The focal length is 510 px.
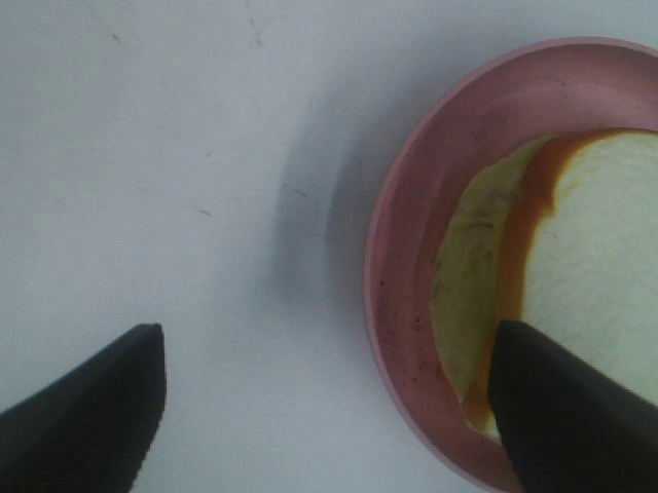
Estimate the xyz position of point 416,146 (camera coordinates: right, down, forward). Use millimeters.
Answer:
(41, -37, 236)

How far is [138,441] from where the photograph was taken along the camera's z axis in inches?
4.06

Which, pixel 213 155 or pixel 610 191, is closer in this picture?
pixel 610 191

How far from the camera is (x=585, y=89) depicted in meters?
0.25

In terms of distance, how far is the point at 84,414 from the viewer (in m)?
0.08

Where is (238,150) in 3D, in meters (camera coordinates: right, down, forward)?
(-0.042, -0.035, 0.238)

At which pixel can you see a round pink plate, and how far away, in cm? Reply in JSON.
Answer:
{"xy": [411, 216], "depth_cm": 24.8}

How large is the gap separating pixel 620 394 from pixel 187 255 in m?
0.19

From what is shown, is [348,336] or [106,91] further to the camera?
[348,336]

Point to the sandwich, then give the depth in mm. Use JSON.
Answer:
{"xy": [576, 267], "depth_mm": 213}

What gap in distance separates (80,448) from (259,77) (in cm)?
18.8

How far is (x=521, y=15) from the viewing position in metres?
0.26

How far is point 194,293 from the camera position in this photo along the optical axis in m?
0.24

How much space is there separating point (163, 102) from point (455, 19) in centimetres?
14.4

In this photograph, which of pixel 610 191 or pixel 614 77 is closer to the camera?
pixel 610 191

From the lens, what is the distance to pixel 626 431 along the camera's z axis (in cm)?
7.4

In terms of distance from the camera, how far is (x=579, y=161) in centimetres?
21.0

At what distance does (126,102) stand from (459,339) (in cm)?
18.4

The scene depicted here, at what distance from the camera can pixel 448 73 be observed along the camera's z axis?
25.2 cm
